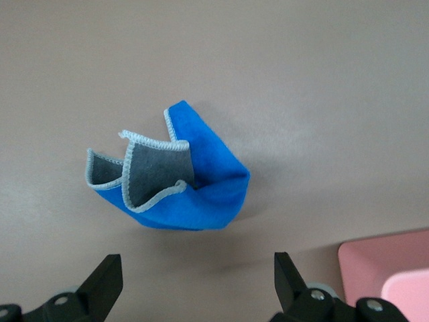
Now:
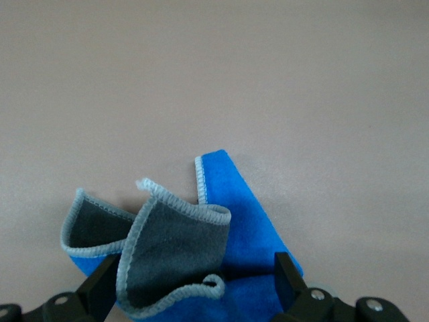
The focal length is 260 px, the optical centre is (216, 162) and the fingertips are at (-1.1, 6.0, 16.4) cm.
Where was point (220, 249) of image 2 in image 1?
[187, 167]
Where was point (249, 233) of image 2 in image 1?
[208, 155]
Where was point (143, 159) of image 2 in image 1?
[129, 120]
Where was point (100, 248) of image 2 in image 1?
[111, 180]
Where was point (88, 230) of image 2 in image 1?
[103, 175]
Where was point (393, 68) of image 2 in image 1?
out of view
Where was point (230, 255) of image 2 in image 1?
[199, 172]
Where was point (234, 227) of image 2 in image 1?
[198, 153]
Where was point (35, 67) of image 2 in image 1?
[31, 68]
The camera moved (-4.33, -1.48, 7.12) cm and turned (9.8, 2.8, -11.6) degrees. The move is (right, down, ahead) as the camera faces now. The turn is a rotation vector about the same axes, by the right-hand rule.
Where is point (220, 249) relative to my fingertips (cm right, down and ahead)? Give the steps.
Same point in image 1: (187, 167)
Lens distortion: small
Without the rotation = (187, 167) rotated by (-9.8, -2.8, 11.6) degrees = (169, 205)
Parallax in x = 169 - 220 = -51 px
Pixels from centre = 169 - 216 = -47 px
Depth = (focal length * move right - pixels from centre * move ahead) / parallax = (260 * (-4.33) - (-47) * 7.12) / (-51) = (-1125.8 - (-334.64)) / (-51) = -791.16 / (-51) = 15.5 cm
Right of the camera = (x - centre x) * depth / focal length = (220 - 216) * 15.5 / 260 = 0.2 cm
Down from the camera = (y - centre y) * depth / focal length = (249 - 162) * 15.5 / 260 = 5.2 cm
Offset = (right, down, depth) - fingertips = (0.2, 5.2, 15.5) - (-1.1, 6.0, 16.4) = (1.3, -0.8, -0.9) cm
Between the fingers? yes
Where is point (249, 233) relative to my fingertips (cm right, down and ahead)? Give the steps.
Same point in image 1: (208, 155)
Lens distortion: small
Without the rotation = (208, 155) rotated by (-9.8, -2.8, 11.6) degrees = (192, 197)
Parallax in x = 192 - 249 = -57 px
Pixels from centre = 192 - 216 = -24 px
Depth = (focal length * move right - pixels from centre * move ahead) / parallax = (260 * (-4.33) - (-24) * 7.12) / (-57) = (-1125.8 - (-170.88)) / (-57) = -954.92 / (-57) = 16.8 cm
Right of the camera = (x - centre x) * depth / focal length = (249 - 216) * 16.8 / 260 = 2.1 cm
Down from the camera = (y - centre y) * depth / focal length = (233 - 162) * 16.8 / 260 = 4.6 cm
Offset = (right, down, depth) - fingertips = (2.1, 4.6, 16.8) - (-1.1, 6.0, 16.4) = (3.2, -1.4, 0.4) cm
Between the fingers? maybe
